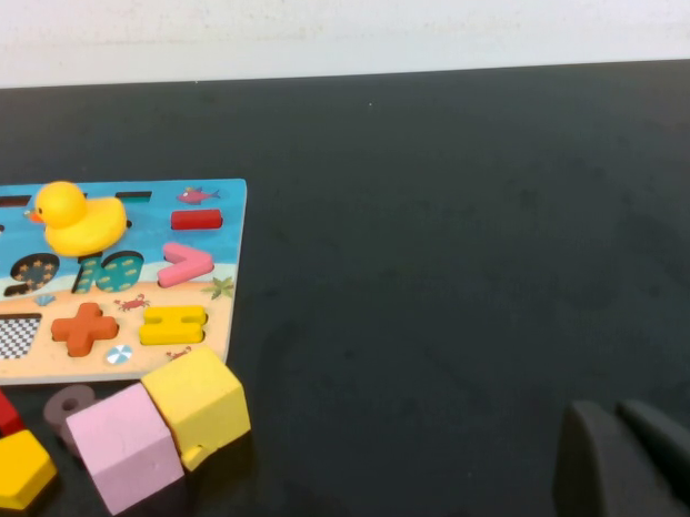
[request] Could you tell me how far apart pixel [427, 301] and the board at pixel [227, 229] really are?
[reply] 13.0 cm.
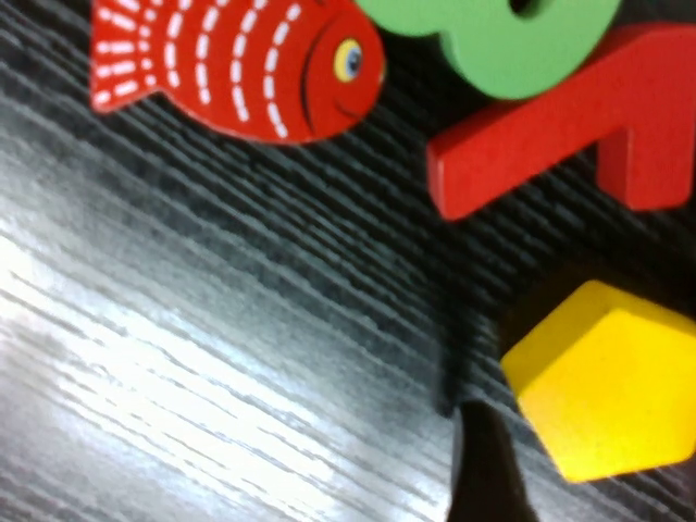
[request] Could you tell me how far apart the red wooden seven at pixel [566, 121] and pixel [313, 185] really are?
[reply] 3.9 cm.
